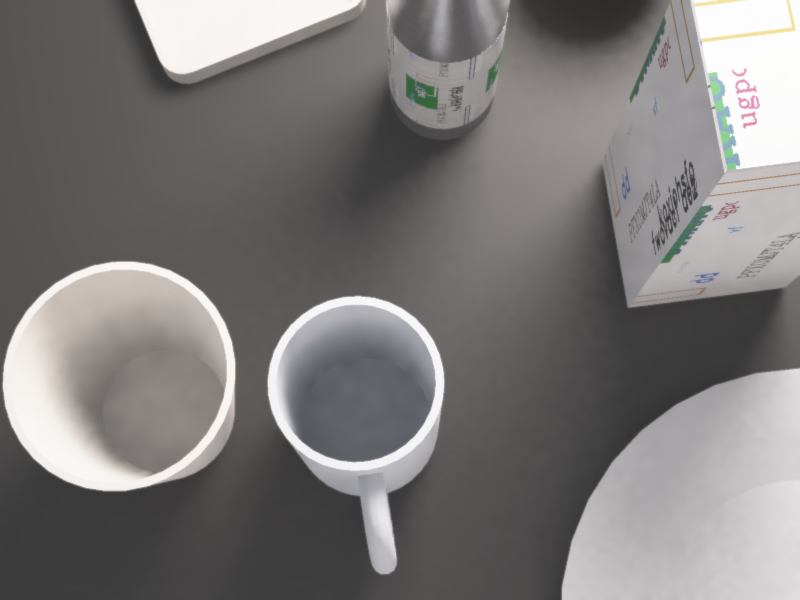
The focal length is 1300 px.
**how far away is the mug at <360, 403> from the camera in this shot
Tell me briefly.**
Roughly 59.2 centimetres from the viewpoint.

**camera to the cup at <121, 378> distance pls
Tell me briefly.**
I'd say 59.5 centimetres.

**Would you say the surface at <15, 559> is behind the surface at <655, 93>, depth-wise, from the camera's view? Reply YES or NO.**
YES

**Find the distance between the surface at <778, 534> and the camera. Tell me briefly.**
Somewhere near 57.7 centimetres.

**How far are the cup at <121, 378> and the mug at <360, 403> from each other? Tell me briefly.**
~11.0 centimetres

